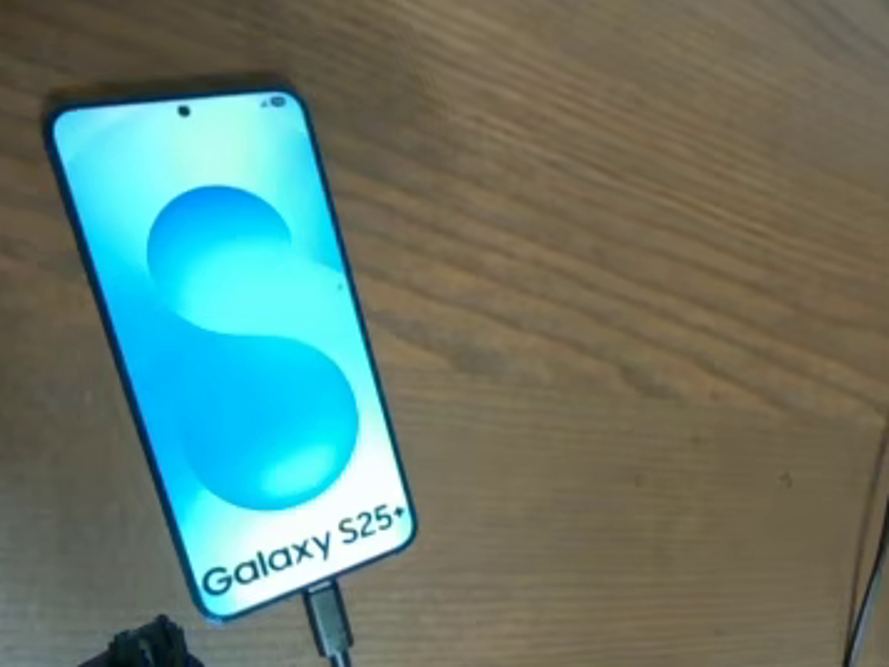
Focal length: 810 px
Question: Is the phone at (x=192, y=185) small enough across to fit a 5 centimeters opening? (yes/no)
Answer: No

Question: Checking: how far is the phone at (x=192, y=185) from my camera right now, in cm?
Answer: I'd estimate 23.8 centimeters.

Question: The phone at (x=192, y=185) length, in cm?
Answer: Around 15.4 centimeters long.

